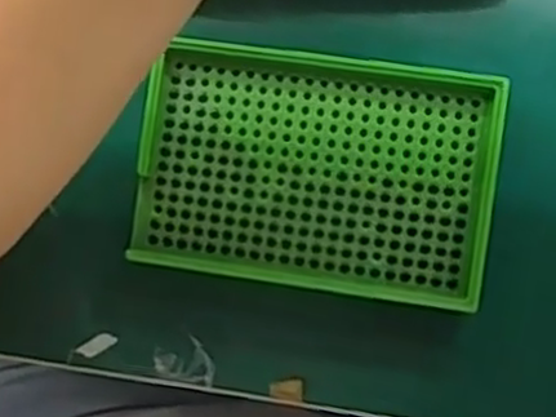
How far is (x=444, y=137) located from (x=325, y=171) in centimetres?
4.8

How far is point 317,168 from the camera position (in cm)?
36.6

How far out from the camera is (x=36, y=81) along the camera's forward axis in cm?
25.7

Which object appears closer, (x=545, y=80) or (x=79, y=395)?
(x=545, y=80)

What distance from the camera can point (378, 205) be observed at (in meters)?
0.365

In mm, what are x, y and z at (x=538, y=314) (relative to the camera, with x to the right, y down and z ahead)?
(103, 42, 375)

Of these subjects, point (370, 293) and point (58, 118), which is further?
point (370, 293)

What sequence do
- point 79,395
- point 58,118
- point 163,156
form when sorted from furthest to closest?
point 79,395 → point 163,156 → point 58,118

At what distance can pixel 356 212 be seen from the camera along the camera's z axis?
36.6 cm

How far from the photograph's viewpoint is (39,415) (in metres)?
0.536

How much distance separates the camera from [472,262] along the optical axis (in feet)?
1.161

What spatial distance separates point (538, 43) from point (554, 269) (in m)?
0.092

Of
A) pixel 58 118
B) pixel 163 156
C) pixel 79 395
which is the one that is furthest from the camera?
pixel 79 395

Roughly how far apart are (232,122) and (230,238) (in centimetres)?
4.8

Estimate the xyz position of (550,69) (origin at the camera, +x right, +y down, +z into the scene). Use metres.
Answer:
(0.110, -0.057, 0.379)

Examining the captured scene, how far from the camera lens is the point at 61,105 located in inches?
10.54

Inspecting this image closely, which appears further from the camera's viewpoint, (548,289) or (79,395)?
(79,395)

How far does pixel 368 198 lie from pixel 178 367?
0.105 metres

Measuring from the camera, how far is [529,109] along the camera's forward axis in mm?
380

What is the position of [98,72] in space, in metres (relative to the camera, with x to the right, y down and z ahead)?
(-0.053, -0.040, 0.263)

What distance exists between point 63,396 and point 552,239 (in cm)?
30.0

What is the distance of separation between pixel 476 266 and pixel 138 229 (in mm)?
133

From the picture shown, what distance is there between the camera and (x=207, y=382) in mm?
378
